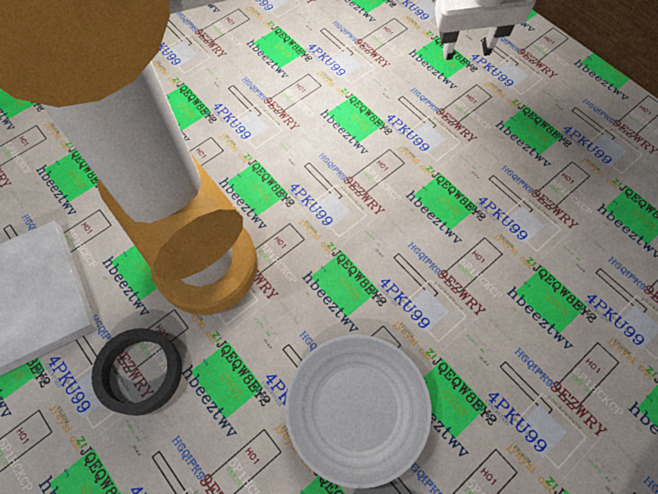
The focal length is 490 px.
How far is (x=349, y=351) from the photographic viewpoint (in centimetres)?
59.1

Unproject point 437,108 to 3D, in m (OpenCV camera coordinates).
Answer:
(0.168, -0.214, 0.754)

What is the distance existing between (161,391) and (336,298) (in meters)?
0.236

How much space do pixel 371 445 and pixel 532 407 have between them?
0.645 ft

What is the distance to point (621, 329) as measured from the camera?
616mm

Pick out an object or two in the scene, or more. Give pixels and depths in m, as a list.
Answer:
- plate (358, 411): 0.572 m

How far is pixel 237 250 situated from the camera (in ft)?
2.034

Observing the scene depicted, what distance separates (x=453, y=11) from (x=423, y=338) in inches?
15.24

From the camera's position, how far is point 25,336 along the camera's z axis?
1.930ft

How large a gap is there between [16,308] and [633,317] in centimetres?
77.2

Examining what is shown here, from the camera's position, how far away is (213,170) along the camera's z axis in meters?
0.709

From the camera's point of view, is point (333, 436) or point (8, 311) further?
point (8, 311)

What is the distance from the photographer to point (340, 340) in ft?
1.932

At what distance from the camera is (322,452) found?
547mm

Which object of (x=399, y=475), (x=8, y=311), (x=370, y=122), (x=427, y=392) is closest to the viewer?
(x=399, y=475)

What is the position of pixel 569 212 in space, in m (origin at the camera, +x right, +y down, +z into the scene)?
(0.335, -0.048, 0.682)

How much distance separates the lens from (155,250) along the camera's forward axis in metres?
0.440

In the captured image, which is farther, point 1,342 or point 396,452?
point 1,342
